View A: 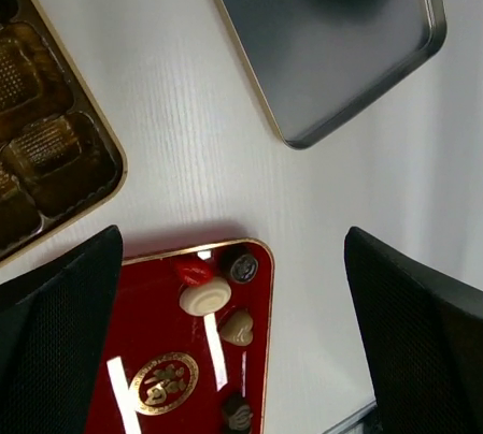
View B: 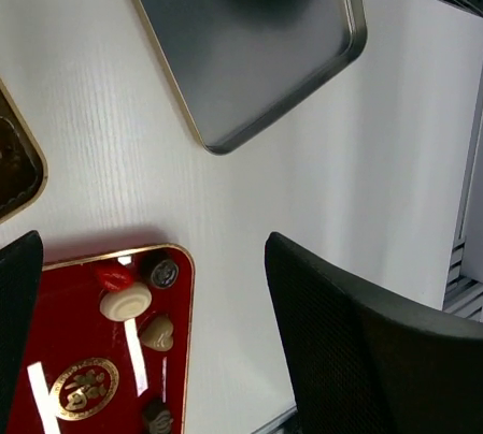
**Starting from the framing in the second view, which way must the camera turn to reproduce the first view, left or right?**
Left.

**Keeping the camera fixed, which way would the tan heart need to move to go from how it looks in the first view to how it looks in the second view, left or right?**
Left.

